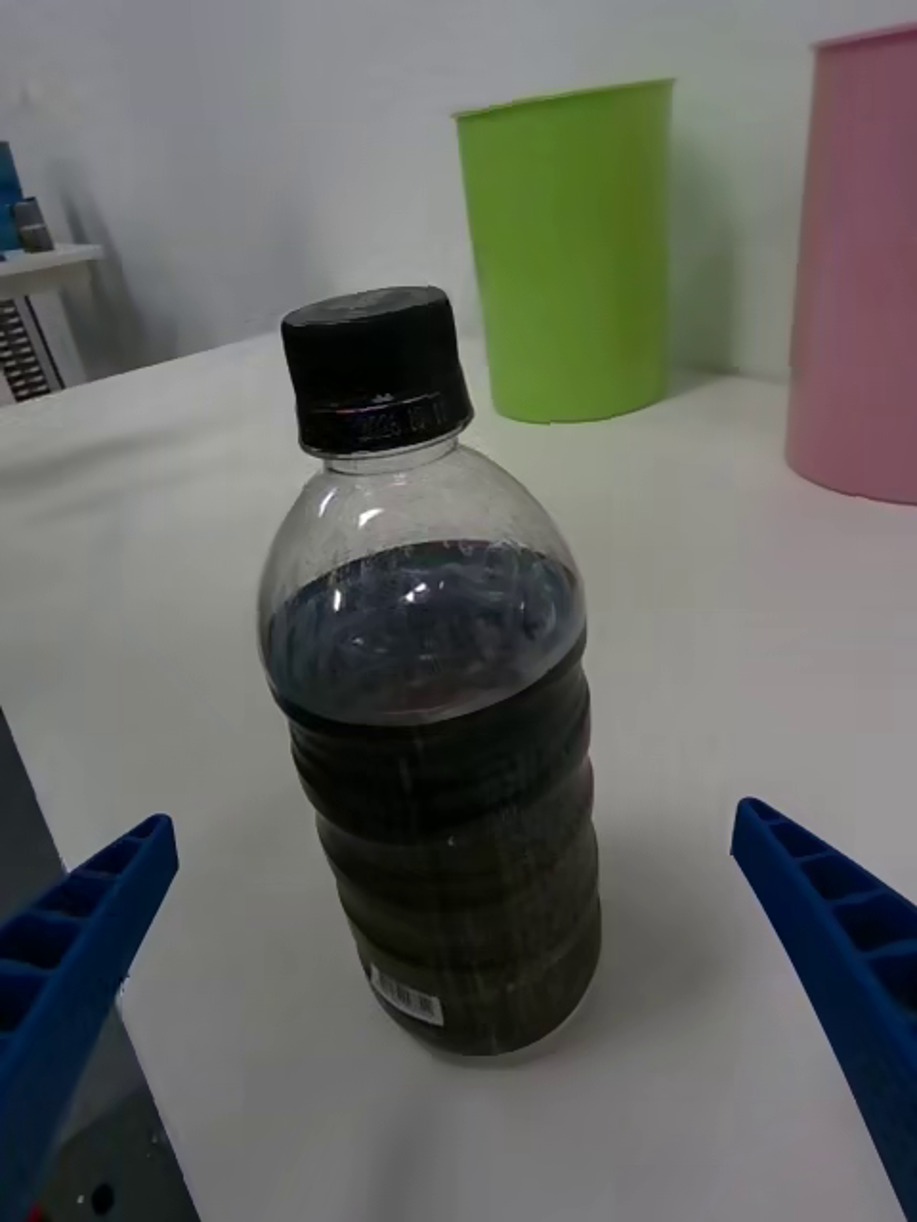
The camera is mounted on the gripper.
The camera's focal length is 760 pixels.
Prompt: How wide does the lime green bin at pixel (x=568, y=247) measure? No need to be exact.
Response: 14 centimetres

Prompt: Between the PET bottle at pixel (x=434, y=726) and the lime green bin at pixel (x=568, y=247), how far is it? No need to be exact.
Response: 49 centimetres

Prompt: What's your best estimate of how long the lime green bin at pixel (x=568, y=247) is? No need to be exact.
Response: 22 centimetres

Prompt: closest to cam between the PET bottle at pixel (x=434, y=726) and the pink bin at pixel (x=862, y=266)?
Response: the PET bottle

